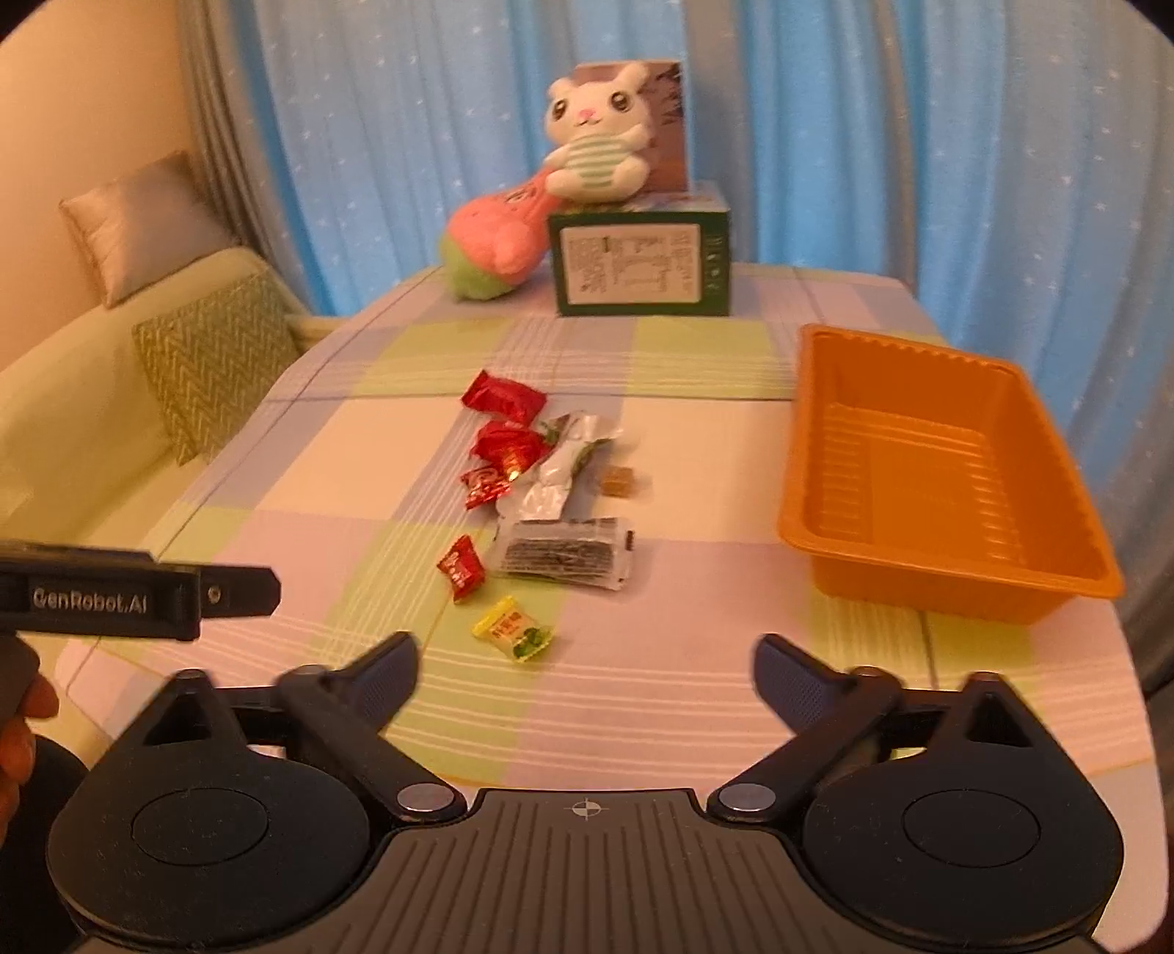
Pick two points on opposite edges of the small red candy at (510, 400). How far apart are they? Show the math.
True size ≈ 6.5 cm
Opposite edges: (469, 386), (539, 411)
Apparent size = √((539 - 469)² + (411 - 386)²) = 74 px
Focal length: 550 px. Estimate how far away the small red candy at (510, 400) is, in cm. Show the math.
Distance from the camera = focal length × true size / apparent size = 550 × 6.5 / 74 = 48.3 cm
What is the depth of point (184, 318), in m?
0.989
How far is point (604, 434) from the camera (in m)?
0.416
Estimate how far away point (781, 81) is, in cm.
60.6
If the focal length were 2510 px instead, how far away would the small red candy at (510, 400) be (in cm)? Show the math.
Distance from the camera = focal length × true size / apparent size = 2510 × 6.5 / 74 = 220.5 cm
